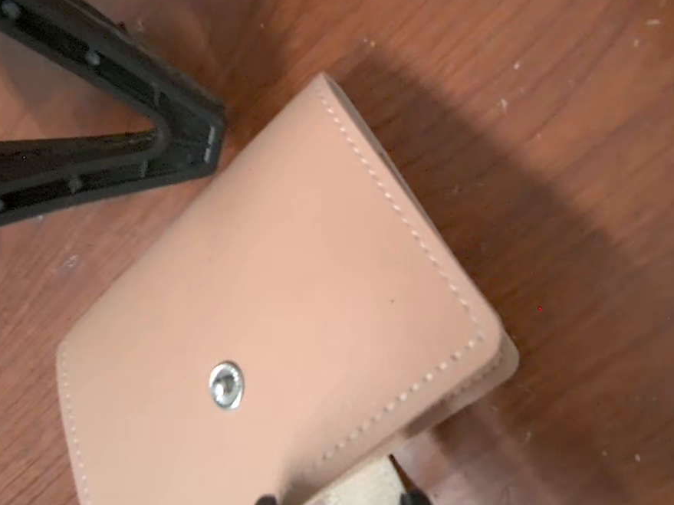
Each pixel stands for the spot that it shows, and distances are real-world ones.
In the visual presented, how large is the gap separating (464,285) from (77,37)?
8.7 cm

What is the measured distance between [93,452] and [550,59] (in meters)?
0.141

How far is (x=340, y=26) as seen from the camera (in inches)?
5.23

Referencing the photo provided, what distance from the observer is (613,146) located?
0.112 meters

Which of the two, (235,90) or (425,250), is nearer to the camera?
(425,250)

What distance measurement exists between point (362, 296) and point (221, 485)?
49 millimetres

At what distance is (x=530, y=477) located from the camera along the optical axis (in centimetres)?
12.3

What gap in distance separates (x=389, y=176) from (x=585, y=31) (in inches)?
2.30

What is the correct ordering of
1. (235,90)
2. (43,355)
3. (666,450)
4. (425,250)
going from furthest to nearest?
(43,355)
(235,90)
(666,450)
(425,250)

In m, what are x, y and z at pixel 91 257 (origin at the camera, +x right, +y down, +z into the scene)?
(-0.078, 0.001, 0.167)

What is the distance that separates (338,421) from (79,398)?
0.079 meters

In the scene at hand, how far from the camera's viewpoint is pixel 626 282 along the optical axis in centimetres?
11.3

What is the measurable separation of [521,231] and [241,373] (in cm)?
7.0

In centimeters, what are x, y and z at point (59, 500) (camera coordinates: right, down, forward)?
(-9.3, 7.7, 17.8)

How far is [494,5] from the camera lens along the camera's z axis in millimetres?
119

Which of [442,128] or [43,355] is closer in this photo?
[442,128]

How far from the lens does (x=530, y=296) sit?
0.120 meters

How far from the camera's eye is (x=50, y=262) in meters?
0.173

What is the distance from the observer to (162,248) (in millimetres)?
128

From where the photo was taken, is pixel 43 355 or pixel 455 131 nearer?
pixel 455 131

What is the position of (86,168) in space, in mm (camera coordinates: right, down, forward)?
(-58, -18, 120)

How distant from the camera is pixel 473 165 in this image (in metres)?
0.123

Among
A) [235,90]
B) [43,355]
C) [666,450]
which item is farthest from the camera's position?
[43,355]
